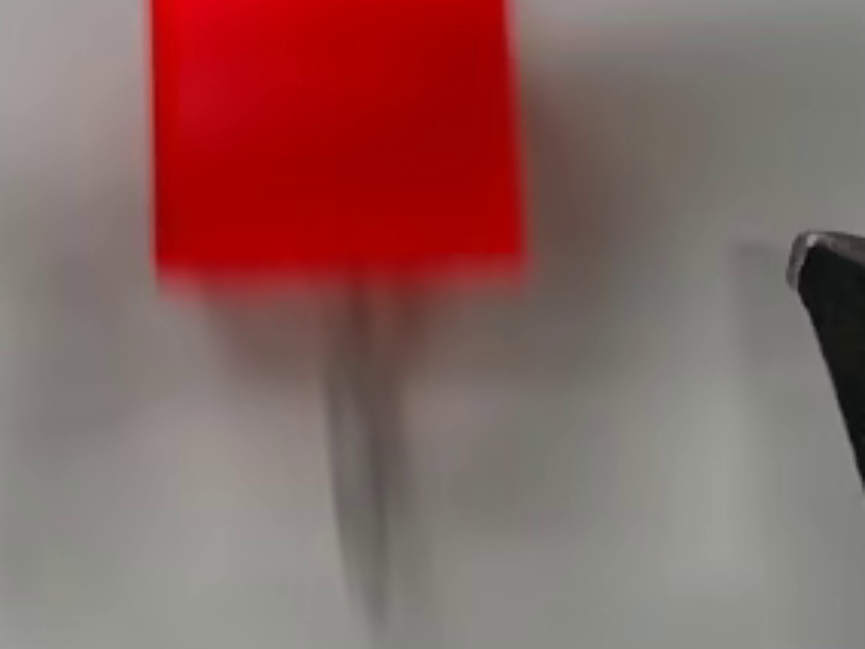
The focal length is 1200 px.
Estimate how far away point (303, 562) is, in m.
0.116
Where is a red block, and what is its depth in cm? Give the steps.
Location: (333, 65)
Endpoints: (153, 102), (512, 94)
Size in pixels = √((512 − 153)² + (102 − 94)²) = 359 px
Real size ≈ 2.8 cm
Distance from the camera = focal length × real size ÷ size in pixels = 1200 × 2.8 ÷ 359 = 9.4 cm
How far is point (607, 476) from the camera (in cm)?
11.5
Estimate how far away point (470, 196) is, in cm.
9.3
